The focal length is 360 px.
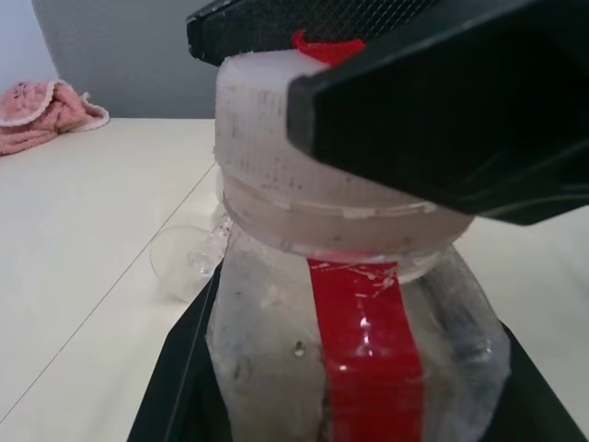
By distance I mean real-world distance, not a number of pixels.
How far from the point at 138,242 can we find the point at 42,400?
0.145 meters

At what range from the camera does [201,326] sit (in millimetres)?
63

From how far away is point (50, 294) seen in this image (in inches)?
10.70

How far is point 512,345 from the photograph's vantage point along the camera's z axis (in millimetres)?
61

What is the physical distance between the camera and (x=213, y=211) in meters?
0.359

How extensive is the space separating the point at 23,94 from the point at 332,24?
687 mm

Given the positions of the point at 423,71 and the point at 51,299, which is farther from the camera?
the point at 51,299

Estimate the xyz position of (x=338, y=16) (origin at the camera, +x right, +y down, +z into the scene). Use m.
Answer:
(0.008, -0.039, 0.067)

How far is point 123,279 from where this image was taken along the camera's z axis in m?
0.281

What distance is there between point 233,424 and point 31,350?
236 mm

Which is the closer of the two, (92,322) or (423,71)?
(423,71)

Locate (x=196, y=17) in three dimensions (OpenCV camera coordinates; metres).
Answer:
(-0.018, -0.037, 0.065)

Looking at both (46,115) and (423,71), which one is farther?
(46,115)

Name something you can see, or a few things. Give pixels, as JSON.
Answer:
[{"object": "red label strip", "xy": [365, 354]}]

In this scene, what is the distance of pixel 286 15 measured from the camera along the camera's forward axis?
0.217 ft

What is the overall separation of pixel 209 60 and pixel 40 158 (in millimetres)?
562

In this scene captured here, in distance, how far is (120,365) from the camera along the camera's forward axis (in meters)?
0.217

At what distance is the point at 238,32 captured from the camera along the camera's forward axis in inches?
2.62
